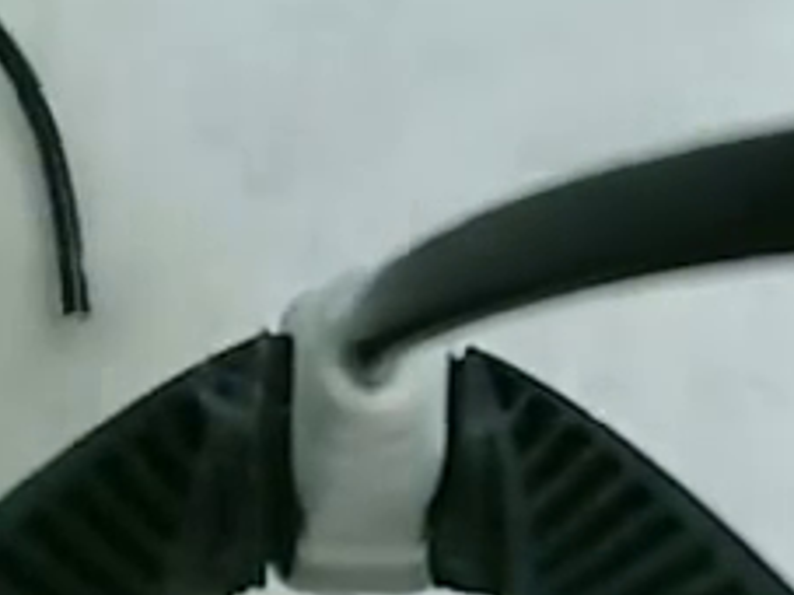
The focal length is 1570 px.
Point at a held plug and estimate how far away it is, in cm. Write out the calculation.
Pixel: (358, 519)
Opposite edges: (293, 433), (447, 431)
Size in the image = √((447 - 293)² + (433 - 431)²) = 154 px
Actual size ≈ 1.2 cm
Distance from the camera = focal length × actual size / size in the image = 1570 × 1.2 / 154 = 12.2 cm
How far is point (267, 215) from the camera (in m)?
0.202
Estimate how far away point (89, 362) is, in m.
0.194
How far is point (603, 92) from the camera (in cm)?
20.9
